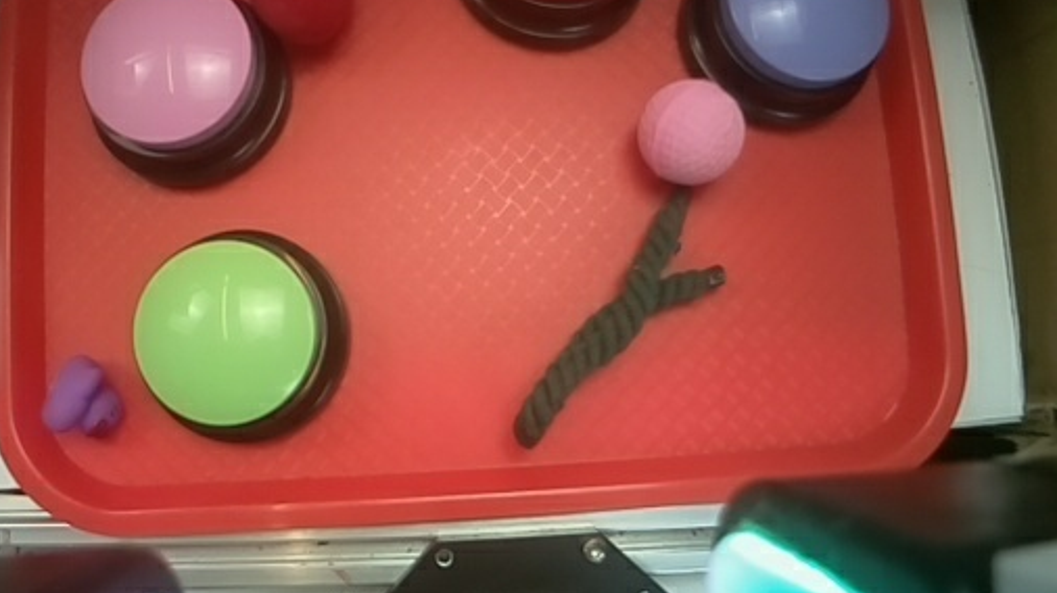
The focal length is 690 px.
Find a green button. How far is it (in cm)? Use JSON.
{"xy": [226, 316], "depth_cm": 25.8}
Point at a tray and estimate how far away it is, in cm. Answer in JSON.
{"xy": [458, 170], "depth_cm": 29.6}
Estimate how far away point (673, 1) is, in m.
0.304
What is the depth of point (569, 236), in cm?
29.5
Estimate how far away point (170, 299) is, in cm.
25.8
